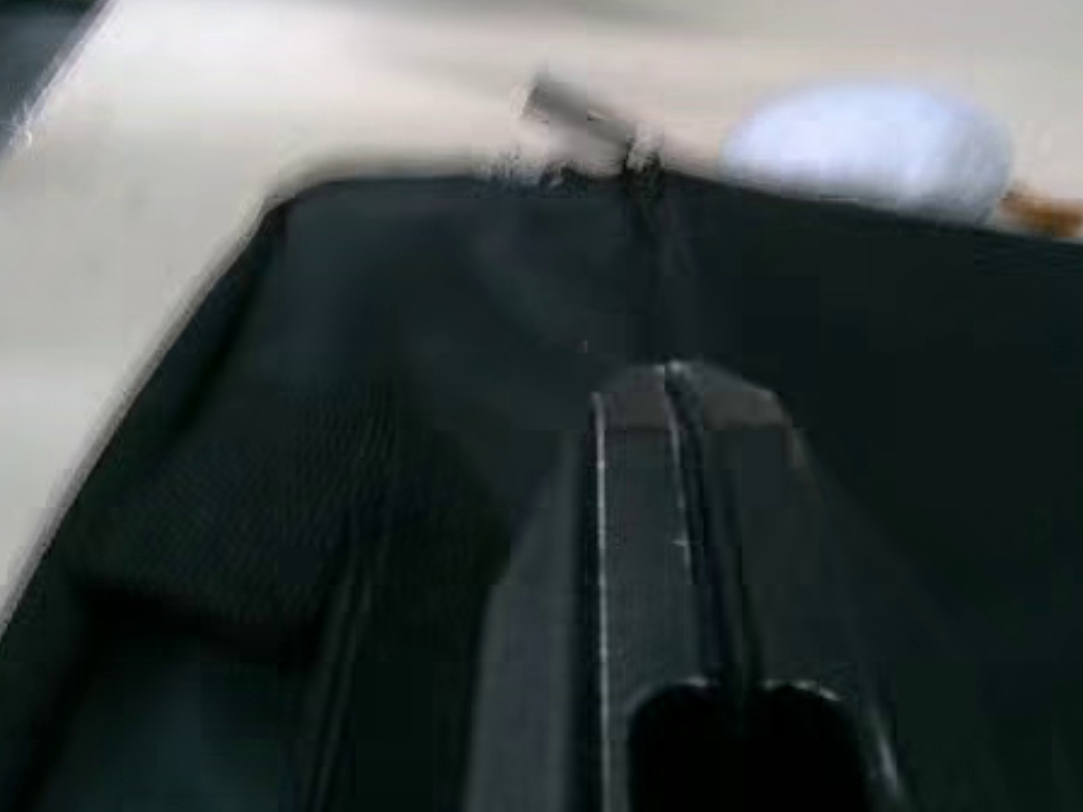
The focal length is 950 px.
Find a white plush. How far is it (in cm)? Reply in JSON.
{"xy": [902, 146], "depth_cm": 25.7}
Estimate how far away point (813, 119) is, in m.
0.263
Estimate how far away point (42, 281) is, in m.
0.212
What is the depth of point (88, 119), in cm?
26.2
